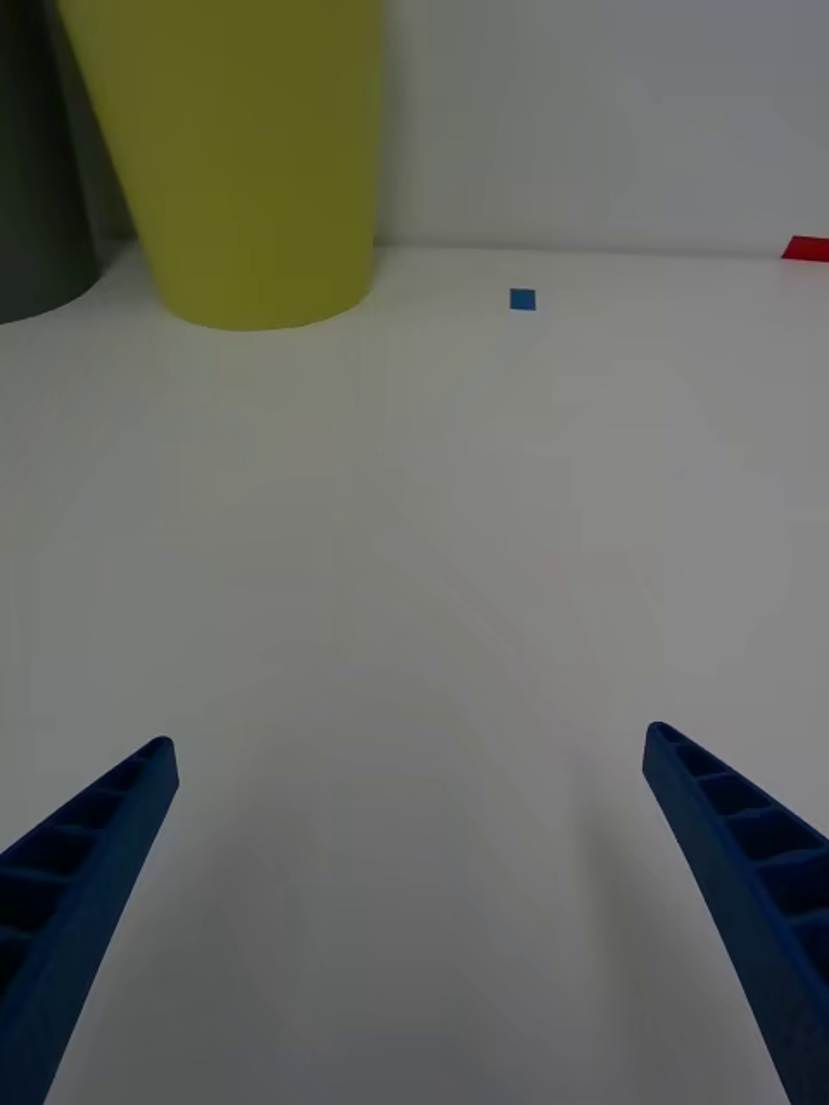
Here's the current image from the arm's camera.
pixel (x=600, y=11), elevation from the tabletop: 6.3 inches
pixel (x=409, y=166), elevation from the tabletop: 2.4 inches
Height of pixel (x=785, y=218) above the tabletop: 1.2 inches
